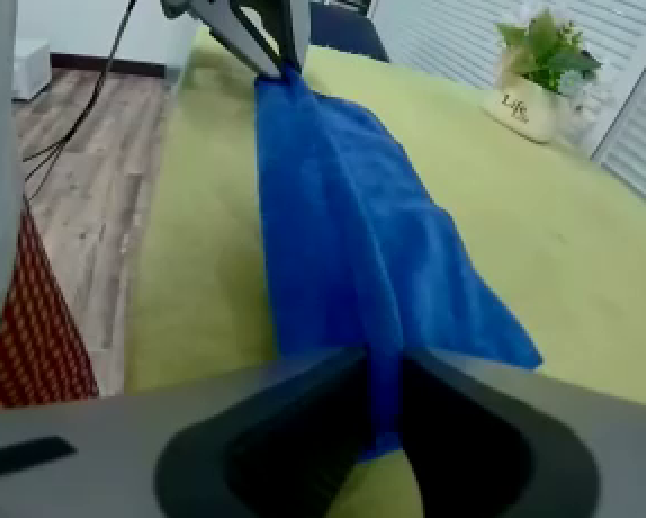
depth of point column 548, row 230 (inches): 9.3
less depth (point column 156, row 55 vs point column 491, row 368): point column 491, row 368
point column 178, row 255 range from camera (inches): 5.8
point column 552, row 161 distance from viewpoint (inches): 14.9
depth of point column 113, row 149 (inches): 54.5
